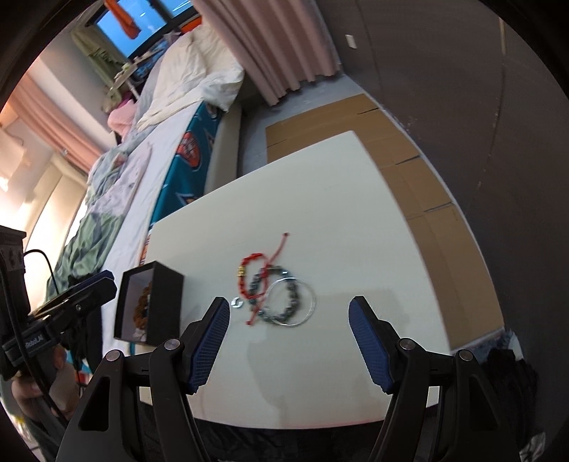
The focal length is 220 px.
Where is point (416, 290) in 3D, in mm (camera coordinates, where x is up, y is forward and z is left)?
(-42, 174, -119)

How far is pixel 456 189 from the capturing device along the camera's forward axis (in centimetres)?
57.2

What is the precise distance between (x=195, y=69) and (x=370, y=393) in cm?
170.2

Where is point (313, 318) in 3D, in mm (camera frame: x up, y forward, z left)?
(-73, 206, -25)

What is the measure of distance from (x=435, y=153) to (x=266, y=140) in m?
0.935

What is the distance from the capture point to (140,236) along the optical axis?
1.412ft

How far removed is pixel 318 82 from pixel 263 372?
1.836 meters

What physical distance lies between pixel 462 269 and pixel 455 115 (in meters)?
0.460

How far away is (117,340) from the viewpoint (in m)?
0.314

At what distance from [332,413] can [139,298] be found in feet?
1.088

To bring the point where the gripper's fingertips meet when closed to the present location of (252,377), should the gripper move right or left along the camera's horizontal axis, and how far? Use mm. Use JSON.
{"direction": "left", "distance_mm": 38}

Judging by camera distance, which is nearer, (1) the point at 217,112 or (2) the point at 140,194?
(2) the point at 140,194

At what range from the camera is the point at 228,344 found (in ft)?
0.754

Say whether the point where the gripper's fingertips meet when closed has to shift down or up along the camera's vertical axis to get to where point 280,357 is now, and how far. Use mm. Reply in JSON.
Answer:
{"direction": "down", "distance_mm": 78}

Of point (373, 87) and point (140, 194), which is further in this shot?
point (373, 87)

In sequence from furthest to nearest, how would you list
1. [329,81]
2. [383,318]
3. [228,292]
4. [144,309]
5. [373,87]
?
[329,81], [373,87], [144,309], [228,292], [383,318]

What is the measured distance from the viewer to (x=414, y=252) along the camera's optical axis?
0.189 m

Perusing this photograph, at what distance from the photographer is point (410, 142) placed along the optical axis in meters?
0.783

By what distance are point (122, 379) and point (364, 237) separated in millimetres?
227

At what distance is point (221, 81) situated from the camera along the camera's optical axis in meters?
0.936

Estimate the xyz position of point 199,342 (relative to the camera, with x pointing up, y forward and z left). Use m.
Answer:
(-0.038, 0.074, 0.034)

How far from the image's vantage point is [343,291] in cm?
20.7

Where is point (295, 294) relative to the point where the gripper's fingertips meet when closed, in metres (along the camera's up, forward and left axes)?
(-0.016, 0.097, -0.007)

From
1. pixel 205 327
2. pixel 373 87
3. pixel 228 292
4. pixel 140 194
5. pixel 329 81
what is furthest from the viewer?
pixel 329 81

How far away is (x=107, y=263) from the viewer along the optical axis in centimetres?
46.4

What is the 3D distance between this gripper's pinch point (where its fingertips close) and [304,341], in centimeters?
9.2

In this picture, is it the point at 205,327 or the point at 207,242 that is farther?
the point at 207,242
